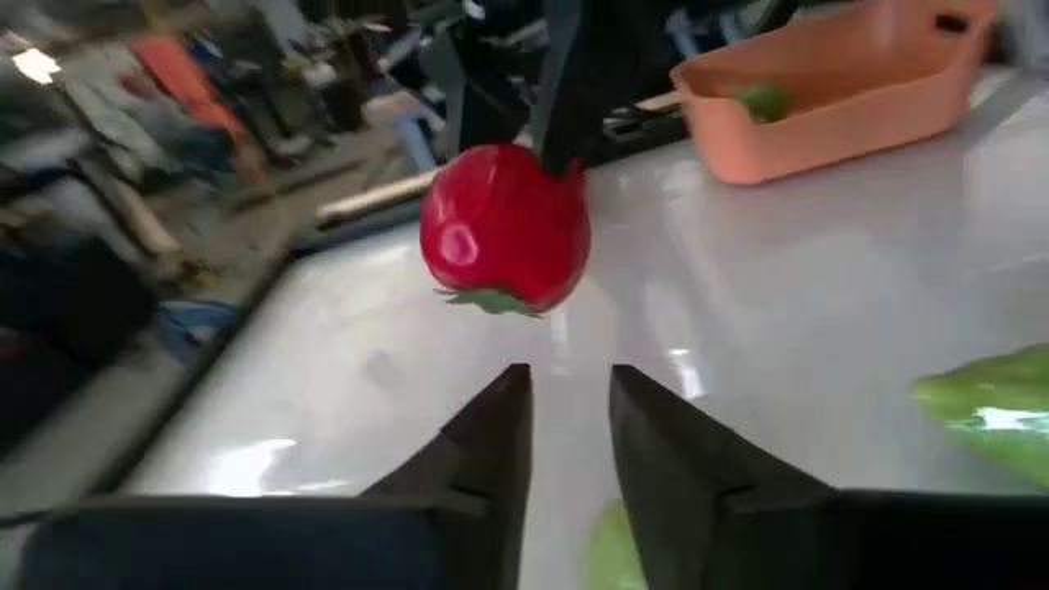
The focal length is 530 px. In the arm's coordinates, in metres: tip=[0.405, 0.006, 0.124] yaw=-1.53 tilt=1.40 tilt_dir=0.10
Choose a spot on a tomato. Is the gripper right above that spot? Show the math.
Tomato: pixel (504, 223)
Going straight down, the gripper lands: below the image
Offset right in the image ≈ -0.017 m
Offset up in the image ≈ 0.085 m
Image right, in the arm's axes = (cos(yaw), sin(yaw)) = (cos(-1.53), sin(-1.53)) = (0.041, -0.999)
Image up, in the arm's axes = (-sin(yaw), cos(yaw)) = (0.999, 0.041)
Move = offset right * image right + offset up * image up = -0.017 * (0.041, -0.999) + 0.085 * (0.999, 0.041) = (0.084, 0.020) m
Target = tip + move = (0.405, 0.006) + (0.084, 0.020) = (0.489, 0.026) m
Length of the move = sqrt(0.084^2 + 0.020^2) = 0.086 m
Lined up (within 0.02 m)? 0.086 >= 0.02, so no
